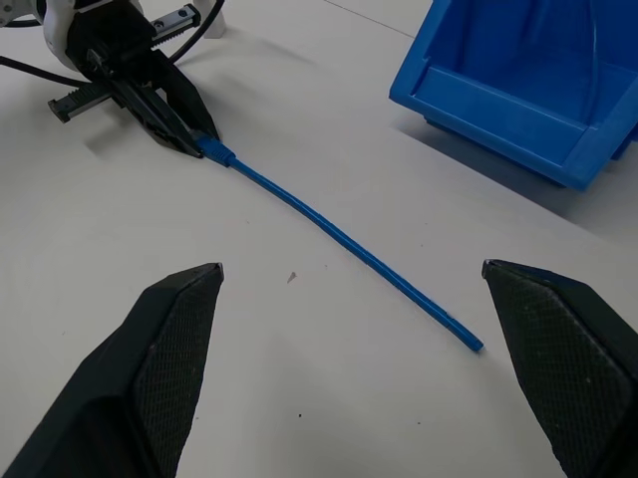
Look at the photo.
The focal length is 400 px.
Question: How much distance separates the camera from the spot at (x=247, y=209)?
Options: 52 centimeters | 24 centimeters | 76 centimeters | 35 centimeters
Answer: 24 centimeters

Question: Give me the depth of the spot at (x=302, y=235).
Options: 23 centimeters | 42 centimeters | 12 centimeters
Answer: 23 centimeters

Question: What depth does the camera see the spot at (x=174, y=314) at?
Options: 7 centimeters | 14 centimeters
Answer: 7 centimeters

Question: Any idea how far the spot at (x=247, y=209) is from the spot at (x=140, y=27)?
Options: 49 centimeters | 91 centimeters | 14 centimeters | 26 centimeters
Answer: 14 centimeters

